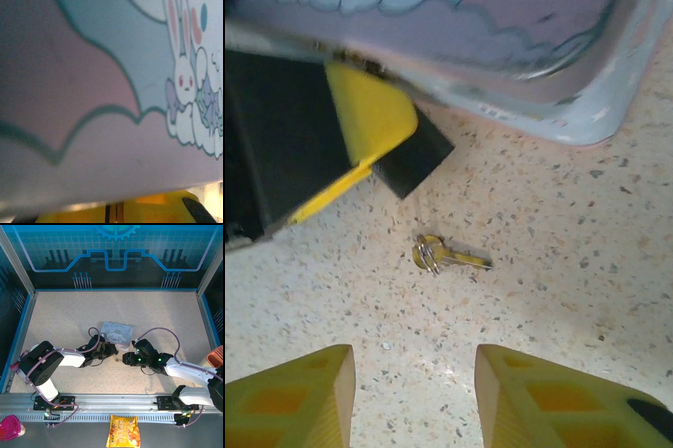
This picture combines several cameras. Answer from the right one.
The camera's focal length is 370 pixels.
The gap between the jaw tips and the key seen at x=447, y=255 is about 0.082 m.
